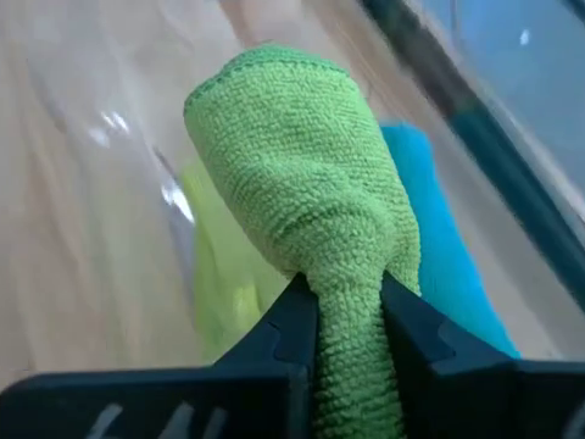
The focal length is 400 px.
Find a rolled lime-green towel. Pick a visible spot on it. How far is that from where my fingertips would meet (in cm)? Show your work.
Where the fingertips would meet: pixel (342, 288), depth ≈ 10.9 cm
Rolled lime-green towel: pixel (313, 232), depth ≈ 9.4 cm
Ahead = object depth - fingertip depth = 9.4 - 10.9 = -1.5 cm
Right of the fingertips ≈ -0.8 cm
Down from the fingertips ≈ -1.6 cm
Straight-line distance = sqrt(ahead^2 + right^2 + down^2) = sqrt((-1.5)^2 + (-0.8)^2 + (-1.6)^2) = 2.3 cm
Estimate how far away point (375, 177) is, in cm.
10.7
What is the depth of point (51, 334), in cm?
20.7
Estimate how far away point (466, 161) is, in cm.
25.1
